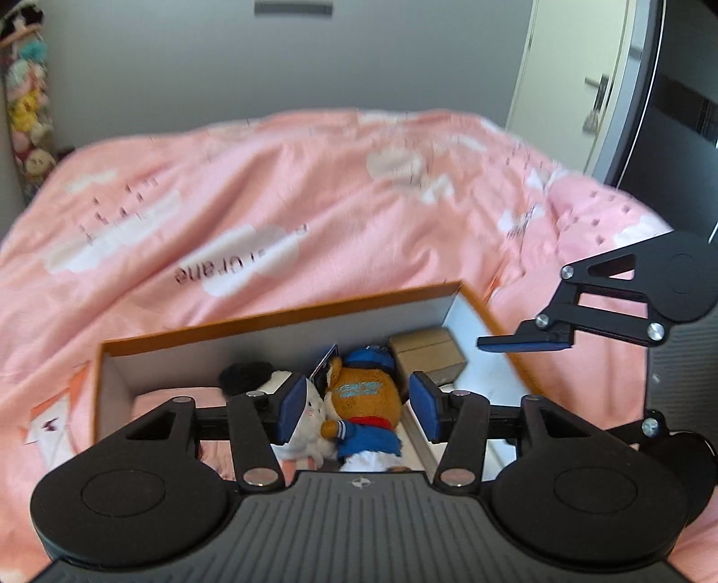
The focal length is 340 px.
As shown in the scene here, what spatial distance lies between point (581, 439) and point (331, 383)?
216mm

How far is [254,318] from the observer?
0.736 feet

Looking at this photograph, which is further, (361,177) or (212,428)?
(361,177)

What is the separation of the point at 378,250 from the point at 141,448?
365mm

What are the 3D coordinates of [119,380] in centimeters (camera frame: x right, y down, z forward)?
(-17.2, 5.8, 19.0)

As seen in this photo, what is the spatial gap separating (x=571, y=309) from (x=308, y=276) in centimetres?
28.7

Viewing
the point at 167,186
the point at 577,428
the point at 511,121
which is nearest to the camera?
the point at 577,428

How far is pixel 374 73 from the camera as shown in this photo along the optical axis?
1.607 metres

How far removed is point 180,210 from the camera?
381mm

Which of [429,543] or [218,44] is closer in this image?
[429,543]

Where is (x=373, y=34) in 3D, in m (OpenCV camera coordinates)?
(0.074, -1.472, 1.434)

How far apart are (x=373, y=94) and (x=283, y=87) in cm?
52.6

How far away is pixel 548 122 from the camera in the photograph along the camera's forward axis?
1796 mm

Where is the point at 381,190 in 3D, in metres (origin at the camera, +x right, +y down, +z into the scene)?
(0.031, -0.161, 0.475)

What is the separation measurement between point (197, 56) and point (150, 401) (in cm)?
175.3

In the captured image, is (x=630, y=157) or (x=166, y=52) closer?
(x=166, y=52)

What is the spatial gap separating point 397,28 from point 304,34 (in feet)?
1.769

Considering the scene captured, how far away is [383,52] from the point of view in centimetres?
152.7

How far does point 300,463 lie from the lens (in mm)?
208

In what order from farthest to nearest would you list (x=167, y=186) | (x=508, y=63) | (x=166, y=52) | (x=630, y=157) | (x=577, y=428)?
(x=508, y=63) > (x=630, y=157) > (x=166, y=52) > (x=167, y=186) > (x=577, y=428)

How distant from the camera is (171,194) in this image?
410mm

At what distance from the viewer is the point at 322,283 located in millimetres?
376

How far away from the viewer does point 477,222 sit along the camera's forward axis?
0.565m
